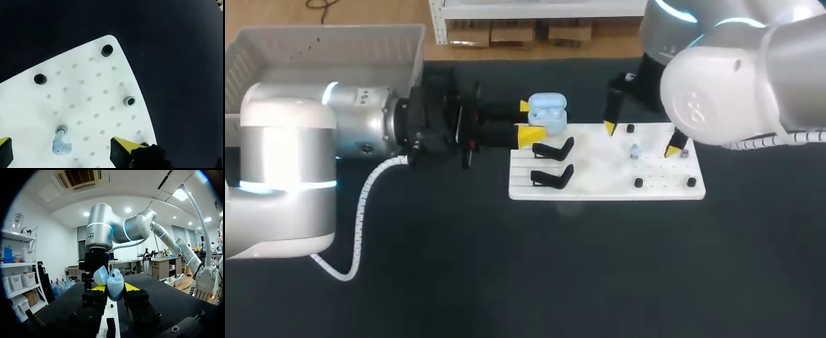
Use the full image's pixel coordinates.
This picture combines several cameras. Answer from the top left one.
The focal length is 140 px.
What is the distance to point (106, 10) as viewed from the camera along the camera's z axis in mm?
173

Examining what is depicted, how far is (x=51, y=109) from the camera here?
0.458 ft

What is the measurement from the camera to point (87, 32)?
164 millimetres

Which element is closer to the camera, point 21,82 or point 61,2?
point 21,82

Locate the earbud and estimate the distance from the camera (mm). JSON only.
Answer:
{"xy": [60, 142], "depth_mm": 112}

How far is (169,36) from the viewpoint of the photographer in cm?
19.1

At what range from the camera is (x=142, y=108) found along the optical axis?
16.3cm

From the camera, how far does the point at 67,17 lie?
0.528 feet

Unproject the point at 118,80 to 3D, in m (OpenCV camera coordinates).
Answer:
(0.008, -0.004, 0.159)

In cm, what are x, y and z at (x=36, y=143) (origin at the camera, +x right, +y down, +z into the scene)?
(-8.1, 6.9, 13.1)

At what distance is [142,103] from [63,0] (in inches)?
6.71

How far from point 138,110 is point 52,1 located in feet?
0.599

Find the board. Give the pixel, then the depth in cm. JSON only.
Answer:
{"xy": [82, 96], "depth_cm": 14.8}

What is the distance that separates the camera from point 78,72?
150 mm

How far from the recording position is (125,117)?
0.157 metres

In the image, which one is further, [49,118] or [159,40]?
[159,40]

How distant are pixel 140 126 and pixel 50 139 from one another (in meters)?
0.105

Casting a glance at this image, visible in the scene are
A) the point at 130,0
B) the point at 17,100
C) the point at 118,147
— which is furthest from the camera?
the point at 130,0

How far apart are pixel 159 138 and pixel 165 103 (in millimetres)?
46
